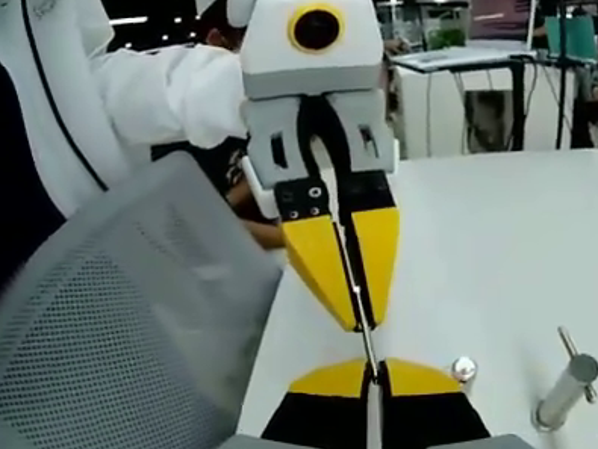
<question>Say how far point (258, 407) is from point (453, 242). Use mm.</question>
<answer>They're about 251 millimeters apart.</answer>
<question>Where along the depth axis is point (138, 292), counting from the camera? Use mm.</question>
<answer>217 millimeters from the camera.</answer>
<question>Compute the depth of point (533, 164) in camera coordinates. Use mm.</question>
<answer>It's 416 millimeters away.</answer>
<question>quick check: point (258, 407) or point (453, 242) closer to cam?</question>
<answer>Point (258, 407) is nearer.</answer>
<question>What's the depth of point (238, 229) in this frame? Use mm.</question>
<answer>It's roughly 323 millimeters from the lens.</answer>
<question>How far away from the viewer does point (421, 126) sit? Use mm.</question>
<answer>Close to 1888 millimeters.</answer>
